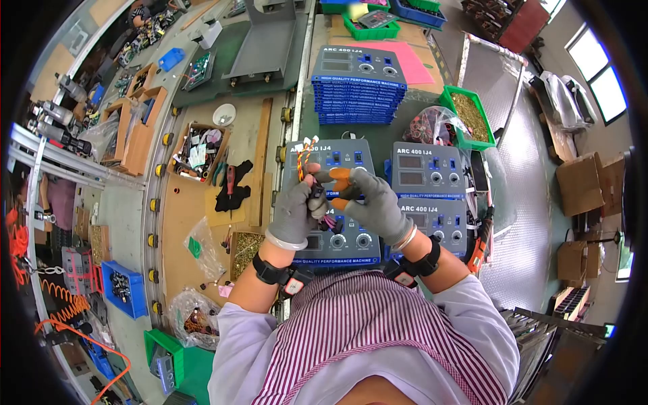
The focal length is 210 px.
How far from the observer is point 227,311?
0.29 metres

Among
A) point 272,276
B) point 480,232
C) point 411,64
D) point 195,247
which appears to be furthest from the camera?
point 411,64

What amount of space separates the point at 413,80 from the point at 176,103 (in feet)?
3.34

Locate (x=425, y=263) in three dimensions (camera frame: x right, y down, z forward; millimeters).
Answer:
(166, 101, 291)

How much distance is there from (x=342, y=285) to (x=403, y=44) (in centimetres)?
103.3

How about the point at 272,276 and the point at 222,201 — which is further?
the point at 222,201

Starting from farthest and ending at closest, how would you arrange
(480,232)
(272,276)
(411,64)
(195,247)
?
1. (411,64)
2. (195,247)
3. (480,232)
4. (272,276)

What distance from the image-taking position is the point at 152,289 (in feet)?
1.89

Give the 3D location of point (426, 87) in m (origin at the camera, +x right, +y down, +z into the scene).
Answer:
(0.414, -0.442, 0.657)

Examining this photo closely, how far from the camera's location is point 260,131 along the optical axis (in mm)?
694

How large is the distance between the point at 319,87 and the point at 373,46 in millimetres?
544

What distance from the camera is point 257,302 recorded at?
1.057 ft

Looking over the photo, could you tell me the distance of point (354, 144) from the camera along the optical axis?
50.8cm

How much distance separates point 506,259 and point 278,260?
6.671 feet

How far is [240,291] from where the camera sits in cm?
32.1

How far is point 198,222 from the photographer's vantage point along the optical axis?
0.66 meters

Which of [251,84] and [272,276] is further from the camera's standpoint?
[251,84]

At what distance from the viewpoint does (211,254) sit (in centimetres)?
61.4

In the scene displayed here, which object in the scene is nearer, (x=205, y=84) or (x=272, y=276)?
(x=272, y=276)

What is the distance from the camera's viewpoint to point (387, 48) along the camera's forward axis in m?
0.72

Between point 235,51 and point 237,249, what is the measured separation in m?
0.84

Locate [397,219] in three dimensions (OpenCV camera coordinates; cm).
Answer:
(10.6, 2.8, 28.0)

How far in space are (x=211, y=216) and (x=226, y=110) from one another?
434 millimetres
